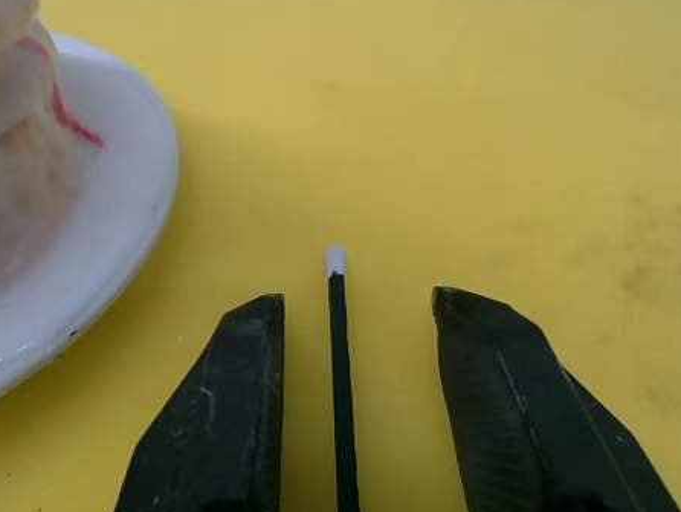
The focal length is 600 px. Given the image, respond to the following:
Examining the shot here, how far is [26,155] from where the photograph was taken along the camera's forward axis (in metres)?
0.094

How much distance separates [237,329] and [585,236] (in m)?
0.084

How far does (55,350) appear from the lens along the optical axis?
86 millimetres

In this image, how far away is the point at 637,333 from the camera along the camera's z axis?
4.50 inches

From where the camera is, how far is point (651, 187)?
140 mm

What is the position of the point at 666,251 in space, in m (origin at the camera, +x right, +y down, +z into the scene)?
(0.069, -0.001, 0.128)

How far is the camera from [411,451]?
9.2 centimetres

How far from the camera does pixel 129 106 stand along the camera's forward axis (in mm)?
125

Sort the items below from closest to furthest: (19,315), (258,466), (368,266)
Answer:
(258,466)
(19,315)
(368,266)

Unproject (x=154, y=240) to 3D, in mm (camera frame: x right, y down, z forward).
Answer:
(-32, -3, 103)

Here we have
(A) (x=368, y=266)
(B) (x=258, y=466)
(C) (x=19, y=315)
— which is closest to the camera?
(B) (x=258, y=466)

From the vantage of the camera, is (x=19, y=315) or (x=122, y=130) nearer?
(x=19, y=315)

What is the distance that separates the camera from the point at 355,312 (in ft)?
0.354

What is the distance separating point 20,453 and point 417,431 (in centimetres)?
6.1

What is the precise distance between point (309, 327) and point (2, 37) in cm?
6.5

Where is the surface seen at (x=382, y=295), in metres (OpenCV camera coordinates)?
(0.008, 0.007, 0.111)

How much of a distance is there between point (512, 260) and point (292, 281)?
46 mm

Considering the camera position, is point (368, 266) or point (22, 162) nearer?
point (22, 162)

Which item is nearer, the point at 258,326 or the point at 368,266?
the point at 258,326

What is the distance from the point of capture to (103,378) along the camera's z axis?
95mm

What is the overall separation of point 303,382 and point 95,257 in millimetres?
40

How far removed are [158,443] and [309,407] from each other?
1.36 inches

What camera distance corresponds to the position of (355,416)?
9.5cm
